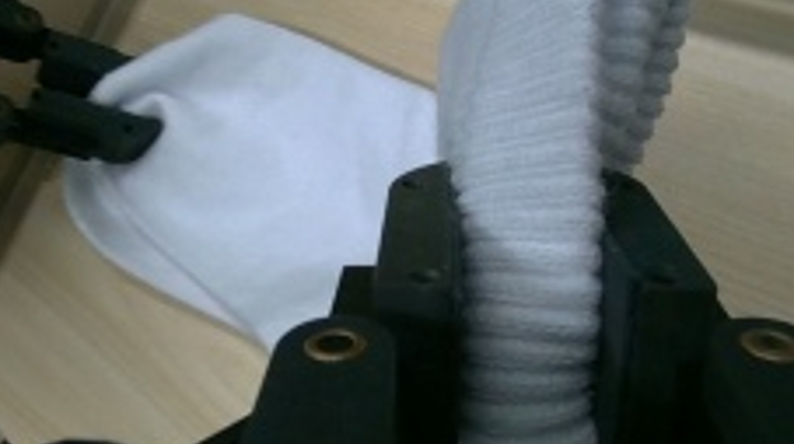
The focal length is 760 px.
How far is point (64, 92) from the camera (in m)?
0.252
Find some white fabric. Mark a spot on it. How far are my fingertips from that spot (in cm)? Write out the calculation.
Where the fingertips would meet: at (506, 225), depth ≈ 11.2 cm
White fabric: at (232, 218), depth ≈ 22.9 cm
Forward = object depth − fingertip depth = 22.9 − 11.2 = 11.7 cm
Right of the fingertips ≈ -7.3 cm
Down from the fingertips ≈ 0.5 cm
Straight-line distance = √(forward² + right² + down²) = √(11.7² + (-7.3)² + 0.5²) = 13.8 cm
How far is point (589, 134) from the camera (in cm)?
8.7
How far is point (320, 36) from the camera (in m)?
0.245
